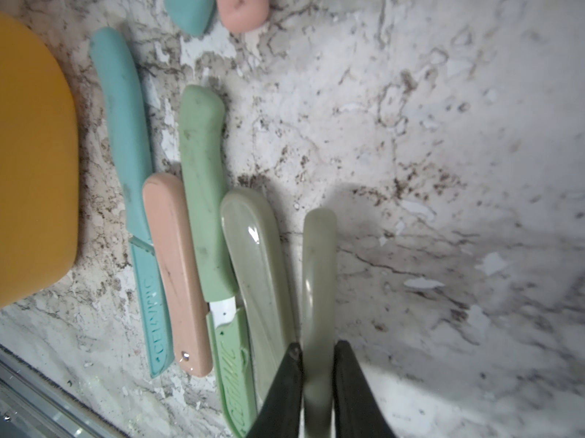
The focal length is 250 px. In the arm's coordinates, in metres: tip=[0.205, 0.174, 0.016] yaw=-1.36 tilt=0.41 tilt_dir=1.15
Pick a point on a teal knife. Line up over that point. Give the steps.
Teal knife: pixel (111, 57)
Spot straight below the gripper: (312, 358)
Gap right in the picture ≈ -0.091 m
Gap up in the picture ≈ 0.109 m
Picture right, in the arm's axes = (cos(yaw), sin(yaw)) = (cos(-1.36), sin(-1.36)) = (0.209, -0.978)
Picture up, in the arm's axes = (-sin(yaw), cos(yaw)) = (0.978, 0.209)
Move = gap right × picture right + gap up × picture up = -0.091 × (0.209, -0.978) + 0.109 × (0.978, 0.209) = (0.088, 0.112) m
New position = tip + move = (0.205, 0.174) + (0.088, 0.112) = (0.293, 0.286) m
Distance to move = √(0.088² + 0.112²) = 0.142 m
Lined up before the move (within 0.02 m)? 0.142 ≥ 0.02, so no
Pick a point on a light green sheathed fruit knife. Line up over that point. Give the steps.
Light green sheathed fruit knife: pixel (250, 229)
Spot straight below the gripper: (312, 358)
Gap right in the picture ≈ -0.027 m
Gap up in the picture ≈ 0.046 m
Picture right, in the arm's axes = (cos(yaw), sin(yaw)) = (cos(-1.36), sin(-1.36)) = (0.209, -0.978)
Picture up, in the arm's axes = (-sin(yaw), cos(yaw)) = (0.978, 0.209)
Move = gap right × picture right + gap up × picture up = -0.027 × (0.209, -0.978) + 0.046 × (0.978, 0.209) = (0.039, 0.036) m
New position = tip + move = (0.205, 0.174) + (0.039, 0.036) = (0.244, 0.210) m
Distance to move = √(0.039² + 0.036²) = 0.053 m
Lined up before the move (within 0.02 m)? 0.053 ≥ 0.02, so no
